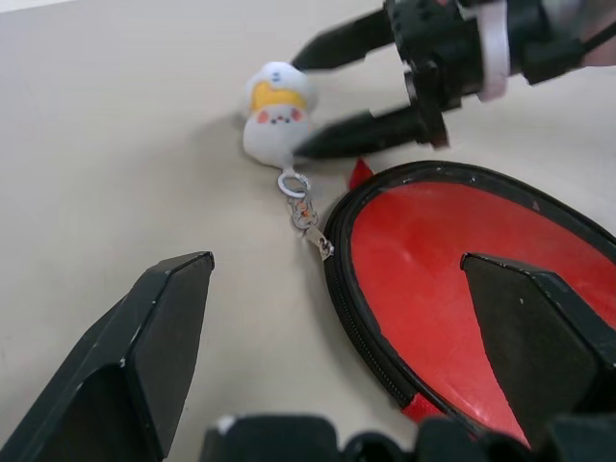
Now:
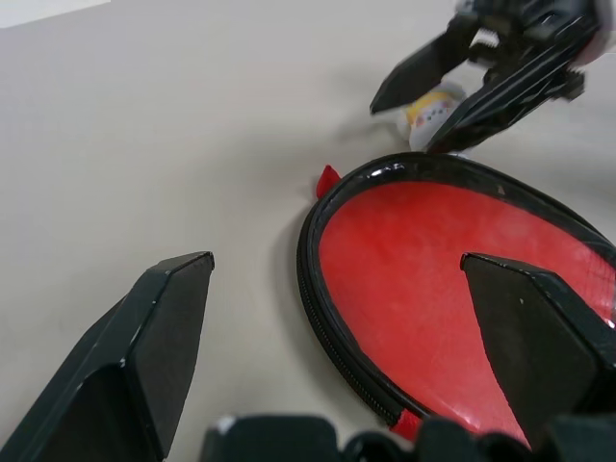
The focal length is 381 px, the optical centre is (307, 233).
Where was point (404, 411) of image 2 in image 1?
[417, 394]
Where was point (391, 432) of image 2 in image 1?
[402, 414]
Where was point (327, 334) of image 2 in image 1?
[352, 315]
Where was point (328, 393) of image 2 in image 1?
[347, 369]
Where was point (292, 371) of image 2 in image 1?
[315, 344]
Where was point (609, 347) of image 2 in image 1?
on the gripper
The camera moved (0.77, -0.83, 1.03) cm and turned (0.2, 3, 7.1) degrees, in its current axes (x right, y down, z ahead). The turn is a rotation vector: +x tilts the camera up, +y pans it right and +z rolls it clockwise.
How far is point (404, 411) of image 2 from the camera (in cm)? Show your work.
Match in image 1: (417, 394)
Lens distortion: small
Corrected for the turn = (417, 394) rotated by (-0.2, -3, -7.1) degrees = (415, 380)
Parallax in y = 380 - 411 = -31 px
Pixels from centre = 380 - 233 = 147 px
Depth = (focal length * move down - pixels from centre * move ahead) / parallax = (381 * (-0.83) - 147 * 1.03) / (-31) = (-316.23 - 151.41) / (-31) = -467.64 / (-31) = 15.1 cm
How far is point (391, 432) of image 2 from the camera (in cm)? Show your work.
Match in image 1: (402, 414)
Lens distortion: small
Corrected for the turn = (402, 414) rotated by (-0.2, -3, -7.1) degrees = (403, 401)
Parallax in y = 401 - 432 = -31 px
Pixels from centre = 401 - 233 = 168 px
Depth = (focal length * move down - pixels from centre * move ahead) / parallax = (381 * (-0.83) - 168 * 1.03) / (-31) = (-316.23 - 173.04) / (-31) = -489.27 / (-31) = 15.8 cm
